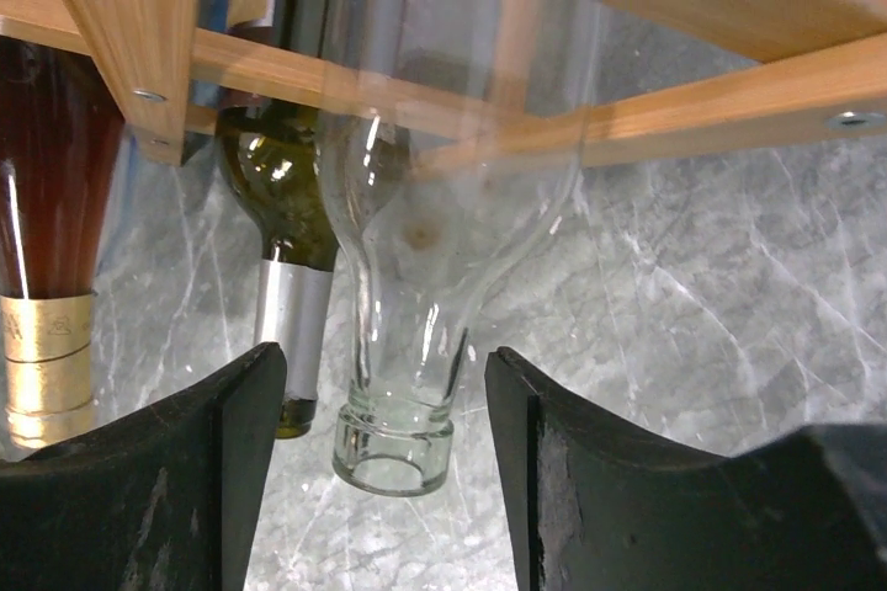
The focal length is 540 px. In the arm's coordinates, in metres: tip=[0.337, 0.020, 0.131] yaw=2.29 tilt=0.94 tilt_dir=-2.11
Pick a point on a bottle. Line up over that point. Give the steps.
Bottle: pixel (266, 126)
Spot straight below the gripper: (494, 333)
Gap right in the image ≈ -0.055 m
Gap up in the image ≈ 0.078 m
Image right, in the arm's axes = (cos(yaw), sin(yaw)) = (cos(2.29), sin(2.29)) = (-0.659, 0.752)
Image up, in the arm's axes = (-sin(yaw), cos(yaw)) = (-0.752, -0.659)
Move = gap right × image right + gap up × image up = -0.055 × (-0.659, 0.752) + 0.078 × (-0.752, -0.659) = (-0.022, -0.093) m
New position = tip + move = (0.337, 0.020) + (-0.022, -0.093) = (0.315, -0.073) m
Length of the move = √((-0.022)² + (-0.093)²) = 0.096 m
Lined up to begin with (within 0.02 m)? 0.096 ≥ 0.02, so no
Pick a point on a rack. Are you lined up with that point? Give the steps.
Rack: pixel (828, 89)
Spot straight below the gripper: (494, 333)
Gap right in the image ≈ 0.091 m
Gap up in the image ≈ 0.048 m
Image right, in the arm's axes = (cos(yaw), sin(yaw)) = (cos(2.29), sin(2.29)) = (-0.659, 0.752)
Image up, in the arm's axes = (-sin(yaw), cos(yaw)) = (-0.752, -0.659)
Move = gap right × image right + gap up × image up = 0.091 × (-0.659, 0.752) + 0.048 × (-0.752, -0.659) = (-0.096, 0.037) m
New position = tip + move = (0.337, 0.020) + (-0.096, 0.037) = (0.241, 0.057) m
Length of the move = √((-0.096)² + 0.037²) = 0.103 m
Lined up (within 0.02 m)? 0.103 ≥ 0.02, so no
